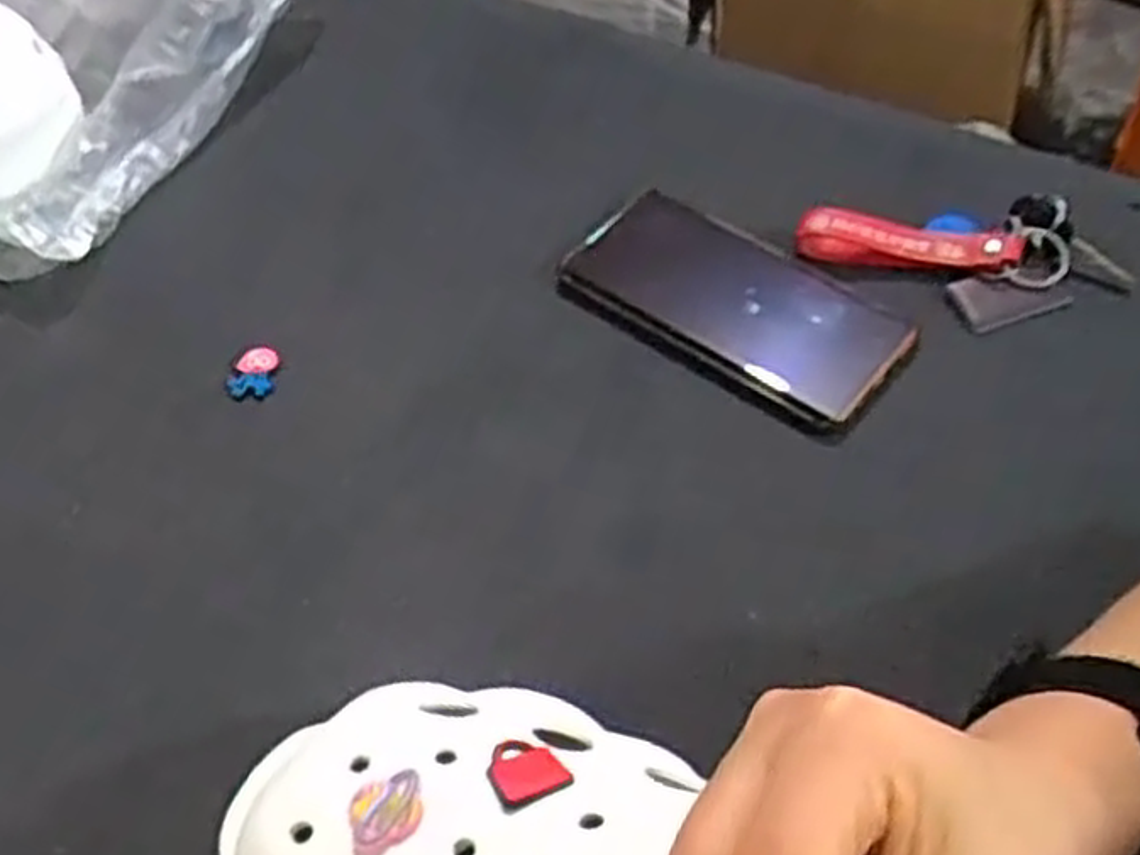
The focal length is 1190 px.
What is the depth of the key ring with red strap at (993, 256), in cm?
55.6
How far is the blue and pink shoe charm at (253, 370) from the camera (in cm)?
55.3
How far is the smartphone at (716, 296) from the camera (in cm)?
55.3
